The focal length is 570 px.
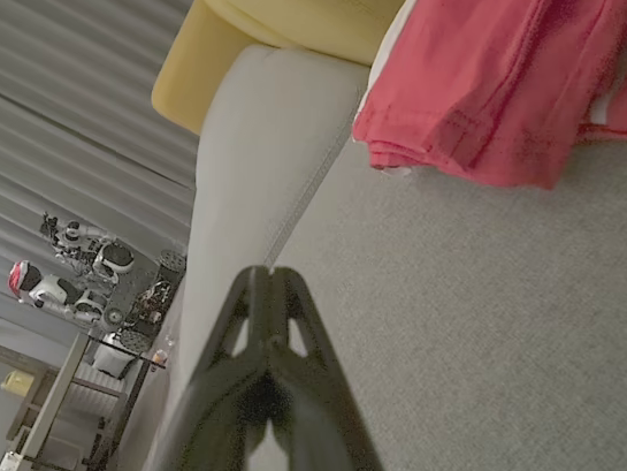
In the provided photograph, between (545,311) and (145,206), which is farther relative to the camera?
(145,206)

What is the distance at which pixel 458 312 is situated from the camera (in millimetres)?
257

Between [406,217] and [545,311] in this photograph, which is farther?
[406,217]

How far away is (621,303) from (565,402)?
1.51 inches

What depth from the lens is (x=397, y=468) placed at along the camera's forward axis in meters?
0.250

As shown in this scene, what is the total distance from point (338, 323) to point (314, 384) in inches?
10.50

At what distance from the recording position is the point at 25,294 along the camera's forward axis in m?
3.748

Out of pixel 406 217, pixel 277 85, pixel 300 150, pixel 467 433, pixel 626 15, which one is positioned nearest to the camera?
pixel 626 15

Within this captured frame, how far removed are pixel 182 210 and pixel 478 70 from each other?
12.904ft

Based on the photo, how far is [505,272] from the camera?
0.245 m

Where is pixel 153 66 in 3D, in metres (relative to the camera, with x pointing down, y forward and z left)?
(-1.125, 3.694, 1.061)

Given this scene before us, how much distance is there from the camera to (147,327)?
3.549 meters

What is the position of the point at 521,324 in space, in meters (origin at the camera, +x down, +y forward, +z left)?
(0.034, 0.227, -0.080)

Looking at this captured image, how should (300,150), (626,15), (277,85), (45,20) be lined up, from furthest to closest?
(45,20) > (277,85) > (300,150) > (626,15)

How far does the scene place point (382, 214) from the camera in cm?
35.8

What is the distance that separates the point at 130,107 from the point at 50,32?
26.82 inches

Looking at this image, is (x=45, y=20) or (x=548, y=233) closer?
(x=548, y=233)

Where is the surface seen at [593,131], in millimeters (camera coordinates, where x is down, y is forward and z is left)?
(-40, 226, -107)

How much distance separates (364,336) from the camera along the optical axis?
1.025ft

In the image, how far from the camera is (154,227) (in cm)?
403.9

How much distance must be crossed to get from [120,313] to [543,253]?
3622 mm

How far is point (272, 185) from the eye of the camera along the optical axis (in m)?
0.810

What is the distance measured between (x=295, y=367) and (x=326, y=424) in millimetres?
11
